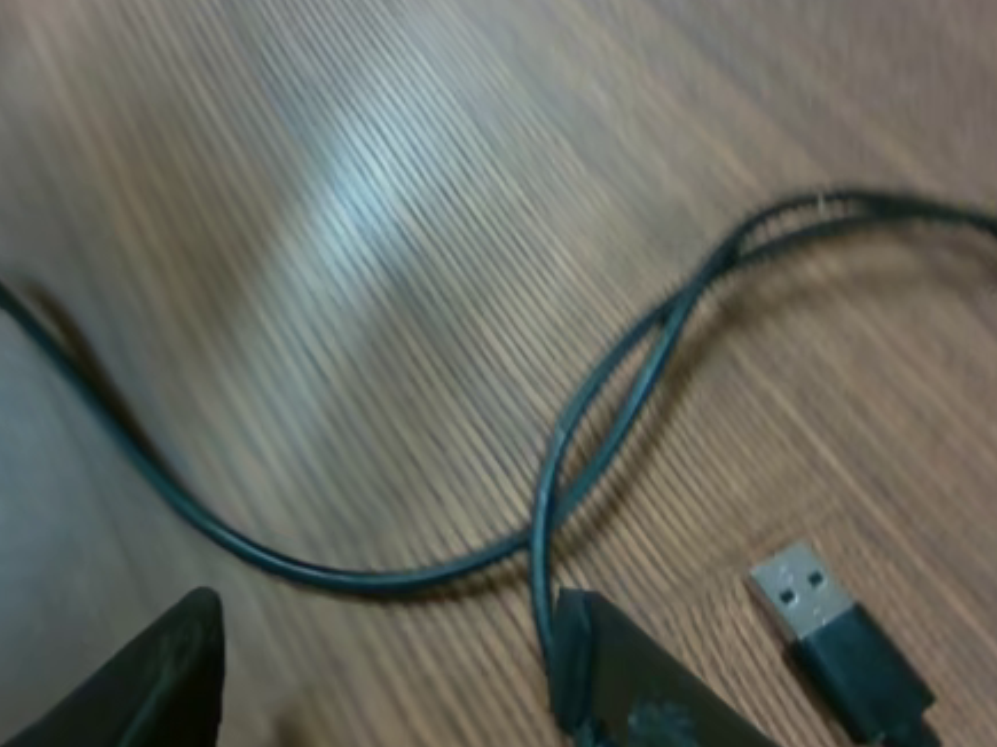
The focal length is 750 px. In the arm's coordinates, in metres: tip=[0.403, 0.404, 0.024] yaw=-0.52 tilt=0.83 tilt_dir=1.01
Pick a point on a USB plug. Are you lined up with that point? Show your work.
USB plug: pixel (858, 672)
Going straight down, the gripper lands at: (391, 636)
Gap right in the image: about 0.076 m
Gap up in the image: about -0.005 m
Image right, in the arm's axes = (cos(yaw), sin(yaw)) = (cos(-0.52), sin(-0.52)) = (0.868, -0.497)
Image up, in the arm's axes = (-sin(yaw), cos(yaw)) = (0.497, 0.868)
Move = gap right * image right + gap up * image up = 0.076 * (0.868, -0.497) + (-0.005) * (0.497, 0.868) = (0.063, -0.042) m
New position = tip + move = (0.403, 0.404) + (0.063, -0.042) = (0.466, 0.362) m
Distance to move = sqrt(0.063^2 + (-0.042)^2) = 0.076 m
Lined up (within 0.02 m)? 0.076 >= 0.02, so no
